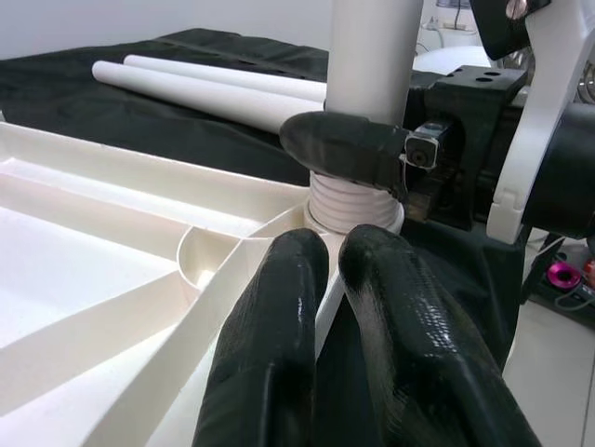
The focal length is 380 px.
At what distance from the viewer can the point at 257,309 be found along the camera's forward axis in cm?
6.5

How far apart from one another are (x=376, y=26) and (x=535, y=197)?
0.092 metres

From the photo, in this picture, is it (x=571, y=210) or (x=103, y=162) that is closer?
(x=571, y=210)

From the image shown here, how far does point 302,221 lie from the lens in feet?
0.741

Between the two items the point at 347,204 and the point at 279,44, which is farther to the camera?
the point at 279,44

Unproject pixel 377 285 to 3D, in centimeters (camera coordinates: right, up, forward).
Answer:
(1.5, -1.2, 7.2)

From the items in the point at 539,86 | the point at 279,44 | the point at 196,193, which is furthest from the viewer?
the point at 279,44

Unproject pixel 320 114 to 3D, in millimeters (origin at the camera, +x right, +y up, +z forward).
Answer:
(9, 49, 172)

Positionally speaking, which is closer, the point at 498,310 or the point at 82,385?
the point at 82,385

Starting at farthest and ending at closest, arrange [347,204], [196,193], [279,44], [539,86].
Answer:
[279,44] > [196,193] > [347,204] > [539,86]

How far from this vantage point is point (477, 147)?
0.139m

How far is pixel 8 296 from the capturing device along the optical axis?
194mm

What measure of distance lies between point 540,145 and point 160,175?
22.5cm

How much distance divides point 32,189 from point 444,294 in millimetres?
281

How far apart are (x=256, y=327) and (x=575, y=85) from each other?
131mm

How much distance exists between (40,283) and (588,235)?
0.844 feet

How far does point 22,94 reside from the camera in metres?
0.384

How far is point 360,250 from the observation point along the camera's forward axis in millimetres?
86

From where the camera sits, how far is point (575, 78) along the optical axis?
0.385ft

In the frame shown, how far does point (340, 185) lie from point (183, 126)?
0.225m

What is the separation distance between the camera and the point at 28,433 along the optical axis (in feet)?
0.457

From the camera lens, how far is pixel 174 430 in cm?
14.1

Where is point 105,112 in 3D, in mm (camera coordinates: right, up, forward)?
(-196, 109, 371)
